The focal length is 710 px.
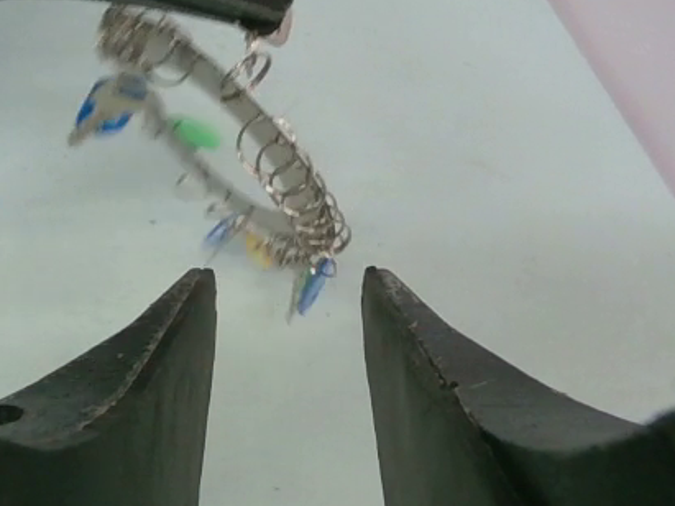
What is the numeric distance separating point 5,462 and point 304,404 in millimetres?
387

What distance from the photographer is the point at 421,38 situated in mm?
675

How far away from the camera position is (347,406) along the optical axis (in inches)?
17.12

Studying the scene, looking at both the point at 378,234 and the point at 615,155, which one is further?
the point at 615,155

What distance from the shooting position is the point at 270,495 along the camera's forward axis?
388 mm

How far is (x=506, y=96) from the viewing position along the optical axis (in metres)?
0.675

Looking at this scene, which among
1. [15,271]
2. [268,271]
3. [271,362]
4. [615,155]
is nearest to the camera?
[15,271]

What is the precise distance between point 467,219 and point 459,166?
54 mm

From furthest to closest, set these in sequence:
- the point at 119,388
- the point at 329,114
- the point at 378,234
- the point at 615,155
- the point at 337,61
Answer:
the point at 615,155 → the point at 337,61 → the point at 329,114 → the point at 378,234 → the point at 119,388

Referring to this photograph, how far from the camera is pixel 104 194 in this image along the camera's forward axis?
1.459 feet

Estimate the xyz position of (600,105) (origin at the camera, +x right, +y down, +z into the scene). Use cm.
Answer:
(26.7, -15.1, 72.9)

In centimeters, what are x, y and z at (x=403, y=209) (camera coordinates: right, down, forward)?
(4.9, -3.4, 54.3)

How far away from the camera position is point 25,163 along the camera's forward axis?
435 mm

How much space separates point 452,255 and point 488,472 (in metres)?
0.483

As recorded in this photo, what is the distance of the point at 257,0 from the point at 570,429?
0.573 ft

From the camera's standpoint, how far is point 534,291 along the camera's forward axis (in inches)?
21.62

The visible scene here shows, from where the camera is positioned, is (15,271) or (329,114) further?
(329,114)

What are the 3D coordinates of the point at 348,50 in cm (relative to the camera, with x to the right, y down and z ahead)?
(0.9, -18.1, 62.2)

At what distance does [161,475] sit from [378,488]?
350 mm

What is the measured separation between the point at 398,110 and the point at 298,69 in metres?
0.093

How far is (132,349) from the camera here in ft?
0.316

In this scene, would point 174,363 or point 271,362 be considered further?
point 271,362

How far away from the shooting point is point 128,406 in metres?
0.076
